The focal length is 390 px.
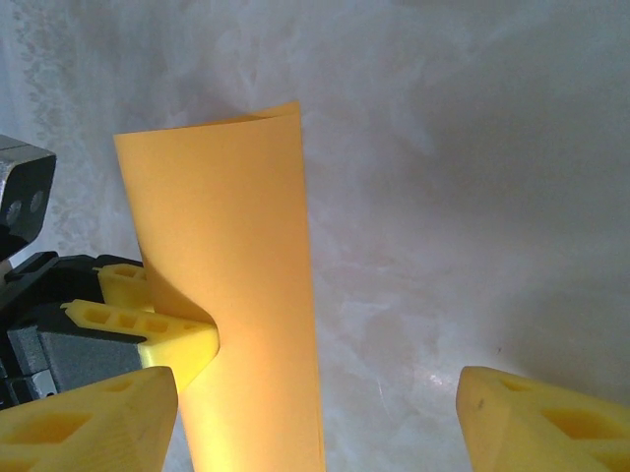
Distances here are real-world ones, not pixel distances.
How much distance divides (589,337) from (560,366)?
1.0 cm

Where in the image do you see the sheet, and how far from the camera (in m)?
(231, 285), 0.168 m

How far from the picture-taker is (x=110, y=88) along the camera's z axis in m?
0.265

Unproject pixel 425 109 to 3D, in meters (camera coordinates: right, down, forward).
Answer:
(0.030, -0.035, 0.104)

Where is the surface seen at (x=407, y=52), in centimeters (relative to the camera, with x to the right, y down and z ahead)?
(2.5, -5.1, 10.5)

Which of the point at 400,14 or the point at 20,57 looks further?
the point at 20,57

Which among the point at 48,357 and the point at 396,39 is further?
the point at 48,357

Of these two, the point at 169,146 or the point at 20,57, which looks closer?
the point at 169,146

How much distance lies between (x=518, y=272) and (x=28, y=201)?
7.18 inches

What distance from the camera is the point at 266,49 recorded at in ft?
0.477

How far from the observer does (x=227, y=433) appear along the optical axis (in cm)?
19.4

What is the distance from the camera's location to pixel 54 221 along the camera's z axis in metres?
0.475

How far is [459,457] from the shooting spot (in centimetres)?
11.5

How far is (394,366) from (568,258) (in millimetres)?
64

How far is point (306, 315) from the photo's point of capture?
154 millimetres

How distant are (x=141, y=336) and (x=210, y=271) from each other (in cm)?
3.7

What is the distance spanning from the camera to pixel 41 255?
8.20 inches

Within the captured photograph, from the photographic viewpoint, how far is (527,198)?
90 mm
